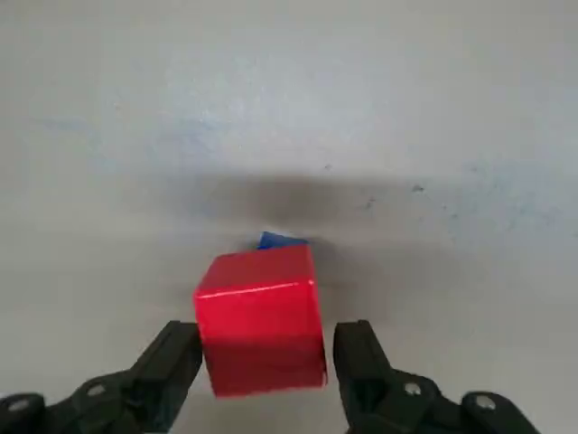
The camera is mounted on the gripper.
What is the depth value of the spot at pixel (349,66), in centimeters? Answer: About 21.6 cm
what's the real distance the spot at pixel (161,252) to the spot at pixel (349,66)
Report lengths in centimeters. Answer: About 17.4 cm
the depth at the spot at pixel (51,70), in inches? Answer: About 8.5 in
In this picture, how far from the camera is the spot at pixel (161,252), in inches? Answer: About 9.4 in
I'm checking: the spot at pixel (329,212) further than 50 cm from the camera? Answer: No
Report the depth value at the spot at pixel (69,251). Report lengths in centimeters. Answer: About 23.9 cm
